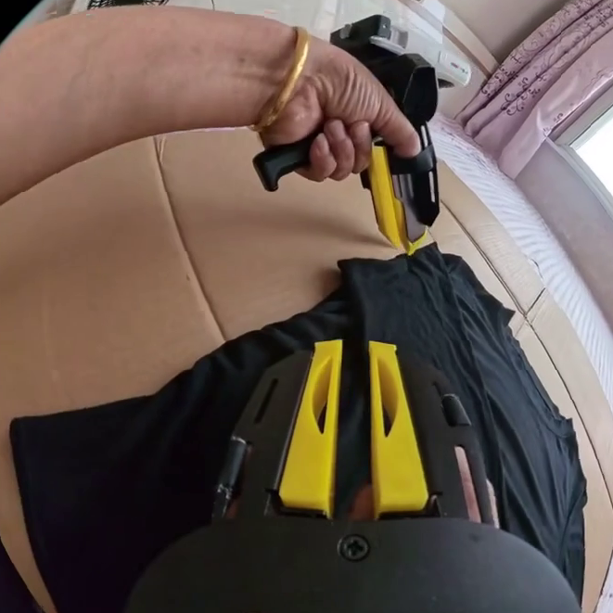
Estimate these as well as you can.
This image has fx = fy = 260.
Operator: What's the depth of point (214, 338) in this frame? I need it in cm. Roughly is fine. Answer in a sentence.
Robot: From where the picture was taken, point (214, 338) is about 21 centimeters away.
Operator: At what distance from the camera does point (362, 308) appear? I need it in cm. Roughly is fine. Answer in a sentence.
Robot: Point (362, 308) is at a depth of 26 centimeters.
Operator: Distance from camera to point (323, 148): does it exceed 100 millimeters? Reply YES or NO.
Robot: YES
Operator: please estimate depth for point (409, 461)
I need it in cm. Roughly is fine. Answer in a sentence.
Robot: From where the picture was taken, point (409, 461) is about 6 centimeters away.
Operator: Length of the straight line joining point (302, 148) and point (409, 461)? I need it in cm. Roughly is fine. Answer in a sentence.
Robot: The real-world distance between point (302, 148) and point (409, 461) is approximately 22 centimeters.
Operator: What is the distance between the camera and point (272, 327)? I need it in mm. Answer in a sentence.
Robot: The z-distance from the camera to point (272, 327) is 218 millimeters.
